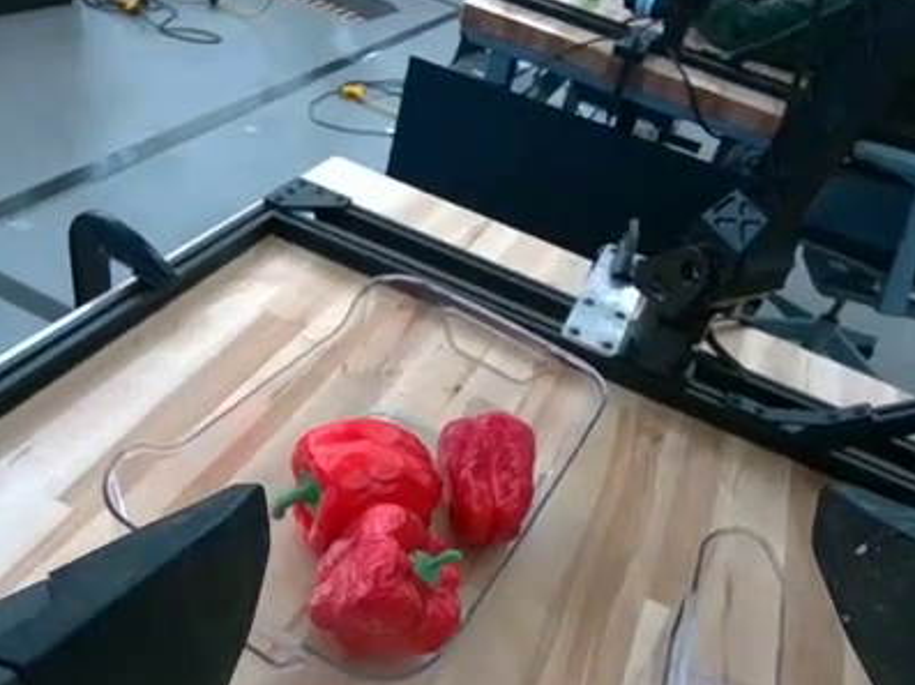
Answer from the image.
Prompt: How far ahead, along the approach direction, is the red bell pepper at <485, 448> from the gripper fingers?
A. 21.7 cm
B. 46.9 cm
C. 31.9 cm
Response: C

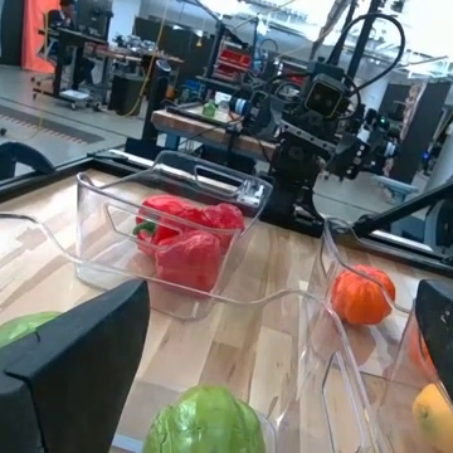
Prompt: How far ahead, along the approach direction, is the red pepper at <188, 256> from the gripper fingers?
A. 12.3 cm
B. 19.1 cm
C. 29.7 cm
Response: C

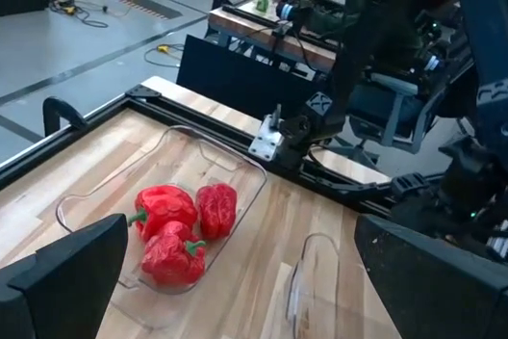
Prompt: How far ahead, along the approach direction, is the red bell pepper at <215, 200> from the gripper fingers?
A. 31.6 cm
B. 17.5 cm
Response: A

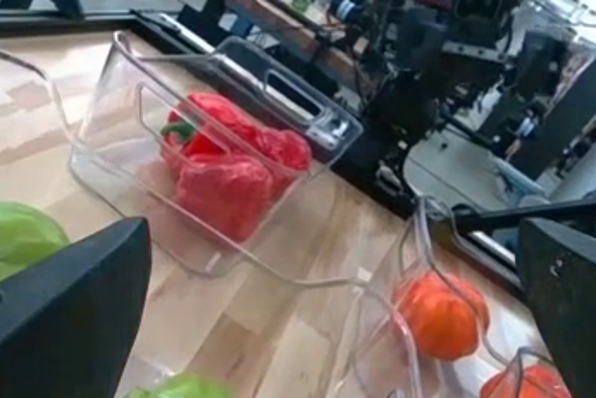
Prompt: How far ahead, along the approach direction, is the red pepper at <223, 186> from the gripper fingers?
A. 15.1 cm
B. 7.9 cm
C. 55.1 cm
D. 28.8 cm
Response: D

